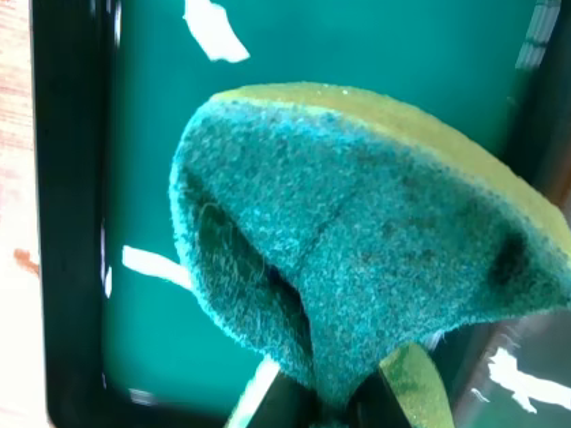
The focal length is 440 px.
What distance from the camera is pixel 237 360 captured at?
9.74 inches

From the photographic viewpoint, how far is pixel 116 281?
0.240 metres

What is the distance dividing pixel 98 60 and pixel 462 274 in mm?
179

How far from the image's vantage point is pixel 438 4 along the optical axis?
0.544 ft

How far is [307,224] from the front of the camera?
0.068 metres

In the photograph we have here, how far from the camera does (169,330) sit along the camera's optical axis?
0.247m

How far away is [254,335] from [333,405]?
18 millimetres

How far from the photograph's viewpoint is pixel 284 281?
75 mm

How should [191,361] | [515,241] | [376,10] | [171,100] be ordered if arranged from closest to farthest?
[515,241] < [376,10] < [171,100] < [191,361]

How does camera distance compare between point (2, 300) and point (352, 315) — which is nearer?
point (352, 315)

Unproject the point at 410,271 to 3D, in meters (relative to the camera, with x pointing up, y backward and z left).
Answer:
(-0.009, -0.067, -0.020)

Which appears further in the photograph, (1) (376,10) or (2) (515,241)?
(1) (376,10)

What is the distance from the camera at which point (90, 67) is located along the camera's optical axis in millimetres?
188

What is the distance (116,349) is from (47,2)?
0.177 meters

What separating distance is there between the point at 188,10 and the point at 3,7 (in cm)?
8.3

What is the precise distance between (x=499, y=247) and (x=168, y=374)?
0.234 metres

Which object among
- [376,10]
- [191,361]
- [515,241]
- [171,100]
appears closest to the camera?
[515,241]

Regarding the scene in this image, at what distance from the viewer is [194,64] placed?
19.3cm

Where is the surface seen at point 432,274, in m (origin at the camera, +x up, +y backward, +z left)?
(-0.009, -0.067, -0.023)

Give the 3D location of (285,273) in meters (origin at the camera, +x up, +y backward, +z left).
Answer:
(-0.010, -0.073, 0.000)

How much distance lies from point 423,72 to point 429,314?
13.5 centimetres

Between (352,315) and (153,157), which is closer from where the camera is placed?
(352,315)

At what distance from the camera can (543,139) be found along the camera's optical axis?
0.584 feet
